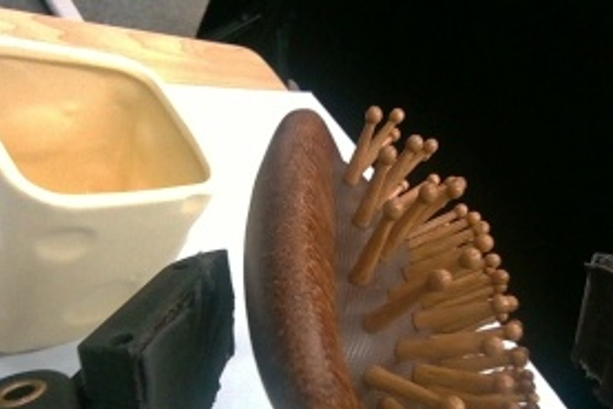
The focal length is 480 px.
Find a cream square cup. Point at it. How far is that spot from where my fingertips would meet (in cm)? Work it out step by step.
Where the fingertips would meet: at (403, 297), depth ≈ 11.4 cm
Cream square cup: at (40, 248), depth ≈ 16.3 cm
Forward = object depth - fingertip depth = 16.3 - 11.4 = 4.9 cm
Right of the fingertips ≈ -11.9 cm
Down from the fingertips ≈ -1.3 cm
Distance = √(forward² + right² + down²) = √(4.9² + (-11.9)² + (-1.3)²) = 12.9 cm
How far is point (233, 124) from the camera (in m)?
0.419
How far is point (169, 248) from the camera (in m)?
0.209
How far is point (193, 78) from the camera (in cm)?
45.5
